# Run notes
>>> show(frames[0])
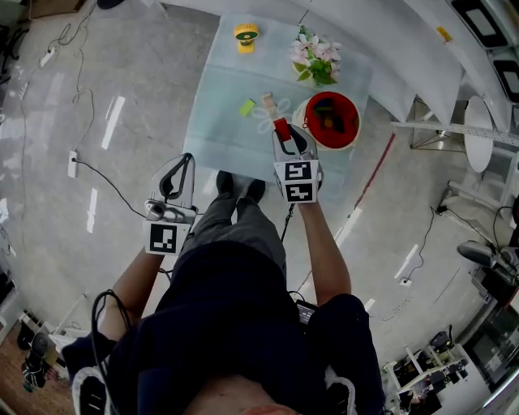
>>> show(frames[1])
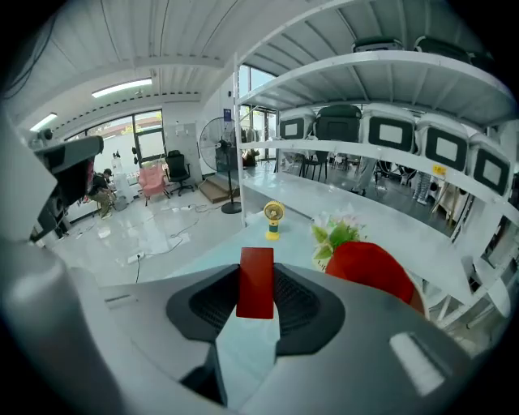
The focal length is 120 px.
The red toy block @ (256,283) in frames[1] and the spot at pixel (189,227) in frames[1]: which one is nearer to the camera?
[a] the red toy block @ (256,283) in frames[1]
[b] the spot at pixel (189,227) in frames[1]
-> [a]
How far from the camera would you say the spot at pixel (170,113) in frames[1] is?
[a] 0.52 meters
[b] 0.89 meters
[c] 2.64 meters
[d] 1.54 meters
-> [c]
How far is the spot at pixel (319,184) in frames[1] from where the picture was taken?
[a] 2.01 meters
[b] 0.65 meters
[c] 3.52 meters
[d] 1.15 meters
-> [d]
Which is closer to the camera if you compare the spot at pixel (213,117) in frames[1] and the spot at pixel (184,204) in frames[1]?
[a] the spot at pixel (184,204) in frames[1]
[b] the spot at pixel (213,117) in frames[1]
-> [a]
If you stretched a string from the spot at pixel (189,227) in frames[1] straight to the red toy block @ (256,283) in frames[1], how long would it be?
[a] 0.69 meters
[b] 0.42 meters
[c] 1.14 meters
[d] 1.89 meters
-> [d]
